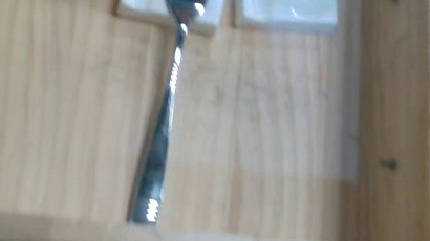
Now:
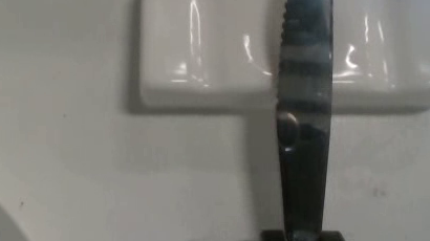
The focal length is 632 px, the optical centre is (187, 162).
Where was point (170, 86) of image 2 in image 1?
out of view
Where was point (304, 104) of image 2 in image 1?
out of view
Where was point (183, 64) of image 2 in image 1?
out of view
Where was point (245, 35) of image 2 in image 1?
out of view
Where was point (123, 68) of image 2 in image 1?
out of view
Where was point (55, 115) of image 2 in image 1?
out of view
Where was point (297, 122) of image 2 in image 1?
out of view
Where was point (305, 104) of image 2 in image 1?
out of view
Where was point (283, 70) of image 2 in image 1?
out of view
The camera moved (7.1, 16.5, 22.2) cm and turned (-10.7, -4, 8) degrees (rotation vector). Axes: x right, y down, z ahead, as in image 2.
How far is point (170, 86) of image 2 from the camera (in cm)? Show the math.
Same point in image 1: out of view, so can't triangulate
Depth by eye ≈ 20.7 cm
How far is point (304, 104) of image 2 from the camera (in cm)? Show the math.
Same point in image 1: out of view, so can't triangulate
Depth by eye ≈ 19.8 cm
